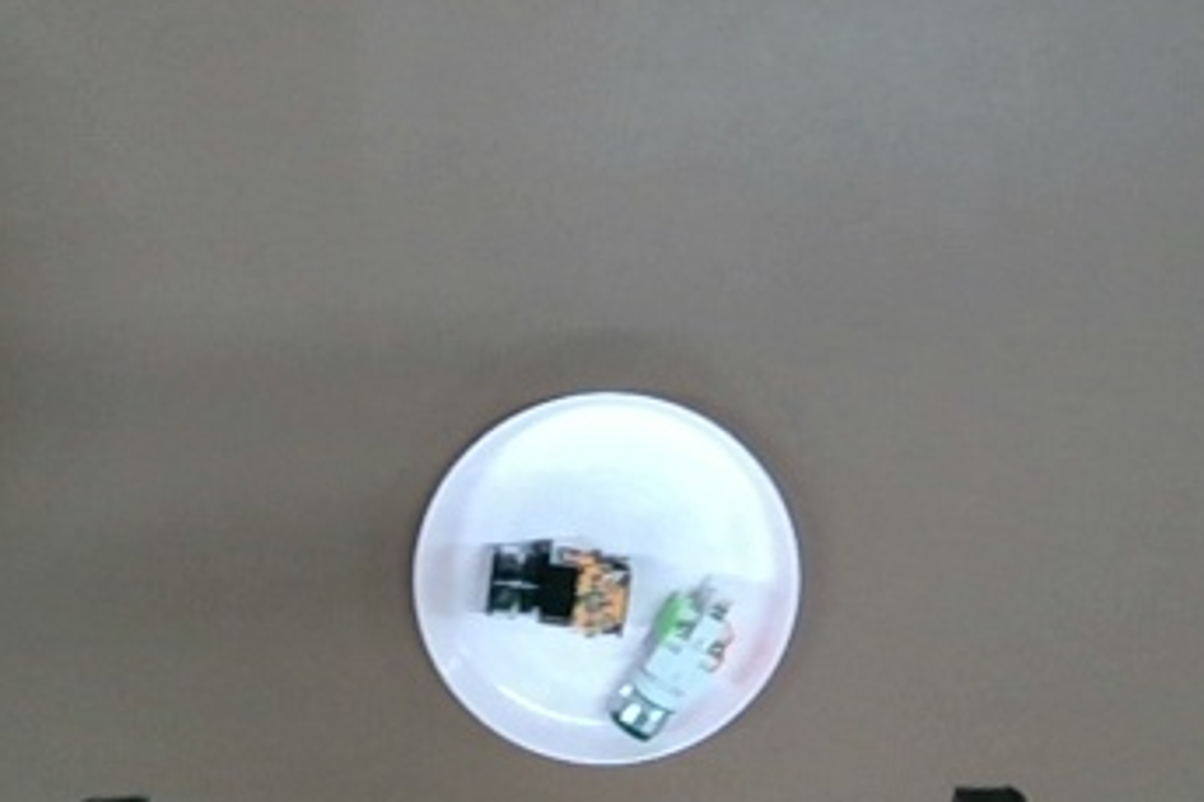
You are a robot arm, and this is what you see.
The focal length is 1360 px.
measured distance the switch @ (558, 590) to the pink plate @ (607, 460)	2.6 in.
the pink plate @ (607, 460) width (real)	7.4 in.
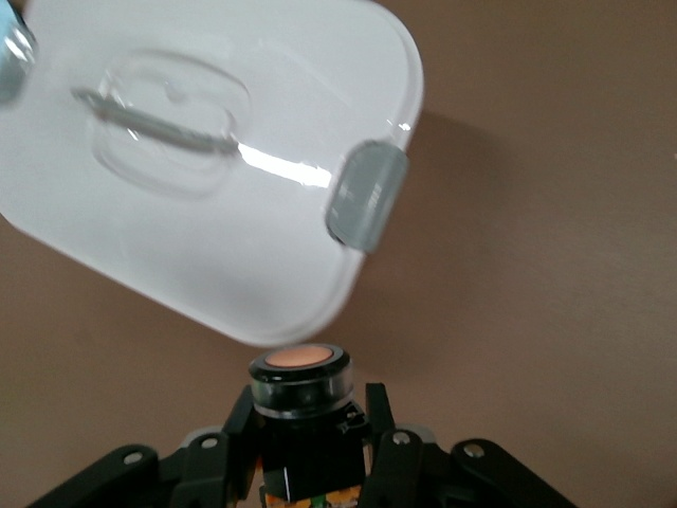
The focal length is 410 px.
the orange switch @ (305, 394) width (real)	1.3 in.
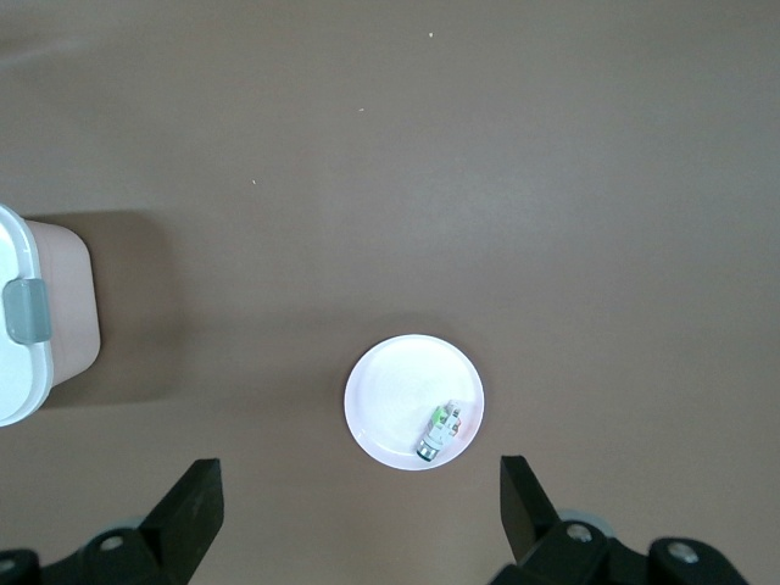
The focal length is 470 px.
the pale pink plate @ (384, 402) width (real)	7.3 in.
